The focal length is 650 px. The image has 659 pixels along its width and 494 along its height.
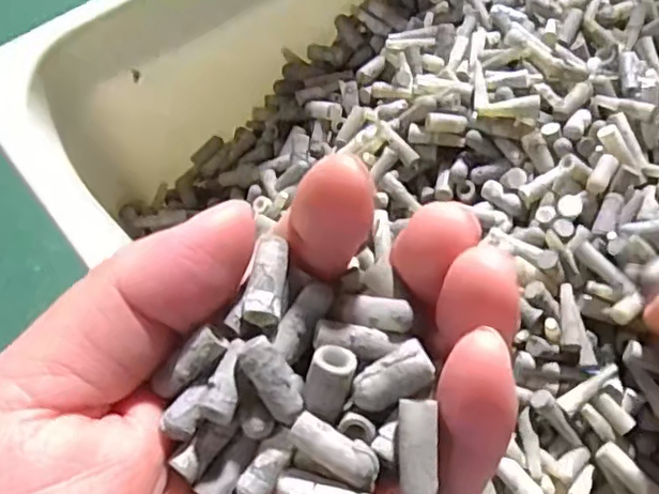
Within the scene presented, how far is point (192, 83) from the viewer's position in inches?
9.96

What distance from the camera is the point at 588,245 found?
0.199 metres

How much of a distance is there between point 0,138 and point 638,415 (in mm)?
200

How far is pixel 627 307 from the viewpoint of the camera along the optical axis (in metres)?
0.191

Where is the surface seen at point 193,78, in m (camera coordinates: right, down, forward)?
(-0.053, -0.065, 0.252)

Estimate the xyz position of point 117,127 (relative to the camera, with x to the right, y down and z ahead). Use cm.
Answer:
(-7.8, -4.4, 23.9)

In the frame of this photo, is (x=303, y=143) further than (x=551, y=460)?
Yes

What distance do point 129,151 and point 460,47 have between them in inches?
5.30

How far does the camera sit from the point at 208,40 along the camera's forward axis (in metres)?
0.250

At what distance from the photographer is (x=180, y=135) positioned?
0.261m

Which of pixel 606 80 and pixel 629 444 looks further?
pixel 606 80

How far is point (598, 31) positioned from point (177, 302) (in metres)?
0.207

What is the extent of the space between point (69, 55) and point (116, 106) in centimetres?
2.7

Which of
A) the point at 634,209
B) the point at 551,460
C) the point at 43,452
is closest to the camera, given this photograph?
the point at 43,452

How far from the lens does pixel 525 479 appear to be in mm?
178

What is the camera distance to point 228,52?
25.9 cm

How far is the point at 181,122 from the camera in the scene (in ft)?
0.850

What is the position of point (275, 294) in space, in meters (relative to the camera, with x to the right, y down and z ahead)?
(-0.010, 0.009, 0.121)

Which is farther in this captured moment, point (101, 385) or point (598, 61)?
point (598, 61)

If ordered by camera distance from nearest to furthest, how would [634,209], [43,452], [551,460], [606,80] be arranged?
[43,452], [551,460], [634,209], [606,80]

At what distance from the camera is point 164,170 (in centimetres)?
26.3

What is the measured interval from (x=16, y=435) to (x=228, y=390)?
1.34 inches

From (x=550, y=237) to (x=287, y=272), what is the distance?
4.20 inches
